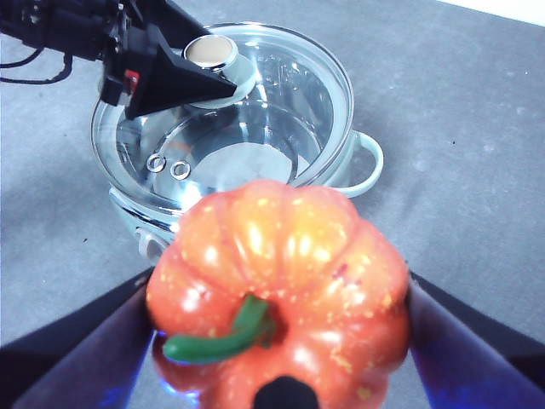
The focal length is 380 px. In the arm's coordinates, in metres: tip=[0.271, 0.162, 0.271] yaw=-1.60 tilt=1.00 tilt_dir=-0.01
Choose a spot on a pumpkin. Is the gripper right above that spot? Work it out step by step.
Pumpkin: at (282, 289)
Where the gripper would land: (278, 277)
Error right in the picture ≈ 0.002 m
Error up in the picture ≈ -0.019 m
Picture right, in the arm's axes = (cos(yaw), sin(yaw)) = (cos(-1.60), sin(-1.60)) = (-0.029, -1.000)
Picture up, in the arm's axes = (-sin(yaw), cos(yaw)) = (1.000, -0.029)
Move = error right × picture right + error up × picture up = 0.002 × (-0.029, -1.000) + (-0.019) × (1.000, -0.029) = (-0.019, -0.001) m
New position = tip + move = (0.271, 0.162) + (-0.019, -0.001) = (0.252, 0.161) m
Distance to move = √((-0.019)² + (-0.001)²) = 0.019 m
Lined up (within 0.02 m)? 0.019 < 0.02, so yes
